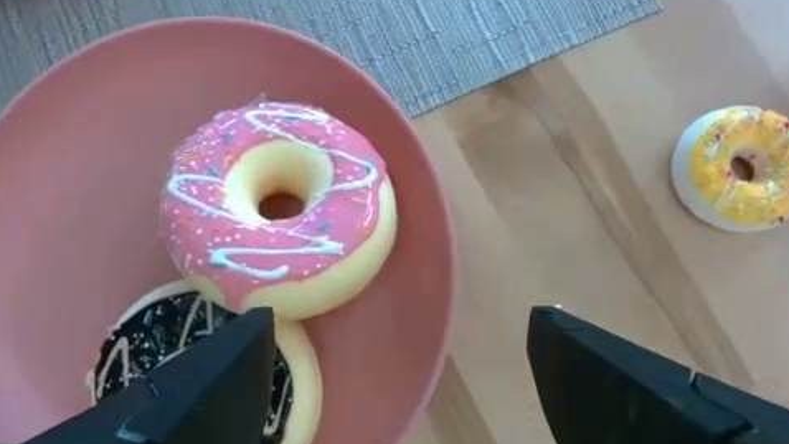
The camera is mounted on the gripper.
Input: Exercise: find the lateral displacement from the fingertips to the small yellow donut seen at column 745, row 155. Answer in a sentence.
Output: The off-center distance of the small yellow donut seen at column 745, row 155 from the gripper centerline is 139 millimetres to the right.
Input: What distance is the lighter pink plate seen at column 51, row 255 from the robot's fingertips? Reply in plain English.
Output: Straight-line range from the fingertips to the lighter pink plate seen at column 51, row 255: 182 millimetres.
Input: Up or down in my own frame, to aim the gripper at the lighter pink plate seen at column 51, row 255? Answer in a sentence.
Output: In the gripper's frame, pointing straight at the lighter pink plate seen at column 51, row 255 requires the gripper to move down.
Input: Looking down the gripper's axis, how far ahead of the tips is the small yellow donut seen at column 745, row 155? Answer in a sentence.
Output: The small yellow donut seen at column 745, row 155 lies ahead of the gripper tips, along the gripper axis, by 113 millimetres.
